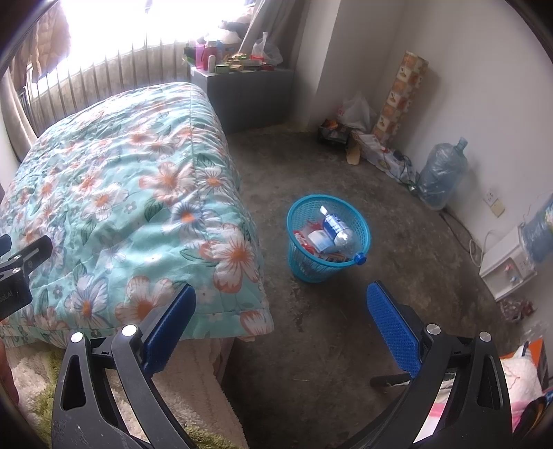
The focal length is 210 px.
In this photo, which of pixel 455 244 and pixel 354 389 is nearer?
pixel 354 389

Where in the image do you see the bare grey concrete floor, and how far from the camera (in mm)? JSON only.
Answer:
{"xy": [337, 334], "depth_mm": 625}

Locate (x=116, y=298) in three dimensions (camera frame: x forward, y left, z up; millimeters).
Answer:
(147, 156, -67)

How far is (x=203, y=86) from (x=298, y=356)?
128.1 centimetres

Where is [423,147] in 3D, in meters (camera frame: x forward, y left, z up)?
(1.187, -0.999, 0.565)

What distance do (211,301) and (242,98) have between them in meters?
1.174

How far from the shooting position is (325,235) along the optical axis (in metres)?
0.619

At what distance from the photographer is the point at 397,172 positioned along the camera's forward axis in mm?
1154

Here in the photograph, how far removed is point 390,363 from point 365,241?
1.516 feet

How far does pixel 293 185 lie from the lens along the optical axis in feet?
3.273

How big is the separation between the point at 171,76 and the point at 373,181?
7.210 ft

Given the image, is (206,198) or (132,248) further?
(206,198)

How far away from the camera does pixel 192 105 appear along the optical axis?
0.349m

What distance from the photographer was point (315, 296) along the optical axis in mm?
696

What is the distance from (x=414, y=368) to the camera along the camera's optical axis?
56 mm

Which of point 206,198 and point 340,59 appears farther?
point 340,59

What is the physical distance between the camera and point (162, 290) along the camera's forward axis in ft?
0.540

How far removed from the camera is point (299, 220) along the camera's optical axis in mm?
664

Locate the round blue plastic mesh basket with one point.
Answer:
(328,238)
